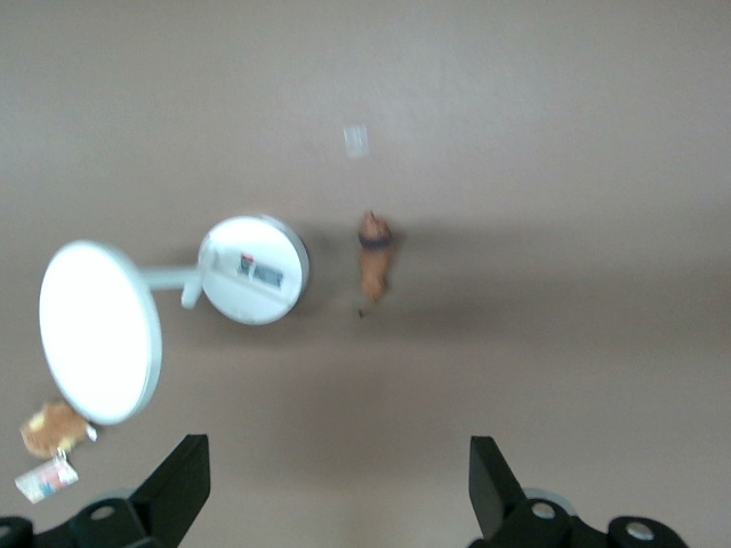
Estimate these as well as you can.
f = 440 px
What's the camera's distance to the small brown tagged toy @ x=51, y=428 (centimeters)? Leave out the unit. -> 56.2
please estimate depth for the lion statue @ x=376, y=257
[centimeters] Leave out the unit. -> 44.0
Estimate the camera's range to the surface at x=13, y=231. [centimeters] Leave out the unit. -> 52.7
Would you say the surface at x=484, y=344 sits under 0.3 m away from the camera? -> no
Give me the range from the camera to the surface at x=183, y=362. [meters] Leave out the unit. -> 0.557
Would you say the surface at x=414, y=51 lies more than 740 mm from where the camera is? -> no
